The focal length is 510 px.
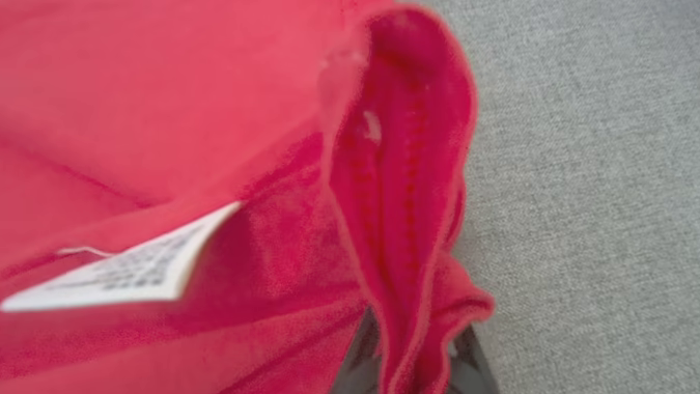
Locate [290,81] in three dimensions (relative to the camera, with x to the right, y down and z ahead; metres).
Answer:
(-0.018, -0.036, 0.175)

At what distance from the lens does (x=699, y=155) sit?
13.9 centimetres

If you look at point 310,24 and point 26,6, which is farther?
point 26,6

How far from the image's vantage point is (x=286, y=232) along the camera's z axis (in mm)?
137

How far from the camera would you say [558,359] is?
4.69 inches

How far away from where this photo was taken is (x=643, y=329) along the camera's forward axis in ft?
0.39

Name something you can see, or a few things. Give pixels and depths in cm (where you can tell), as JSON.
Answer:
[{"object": "garment", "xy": [26, 125], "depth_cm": 18.1}, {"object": "white care label", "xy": [126, 272]}]

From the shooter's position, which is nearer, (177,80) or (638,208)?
(638,208)

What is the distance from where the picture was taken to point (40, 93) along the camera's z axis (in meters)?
0.19

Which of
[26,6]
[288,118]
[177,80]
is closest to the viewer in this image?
[288,118]

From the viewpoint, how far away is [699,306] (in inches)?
4.68

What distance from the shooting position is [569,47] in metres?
0.17

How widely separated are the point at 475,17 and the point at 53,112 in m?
0.14

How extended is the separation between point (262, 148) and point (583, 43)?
108mm

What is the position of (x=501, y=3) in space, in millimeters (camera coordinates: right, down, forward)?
(52, -66, 181)

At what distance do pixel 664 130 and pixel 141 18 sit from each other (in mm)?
183

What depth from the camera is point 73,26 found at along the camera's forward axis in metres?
0.21

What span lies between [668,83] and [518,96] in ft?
0.16
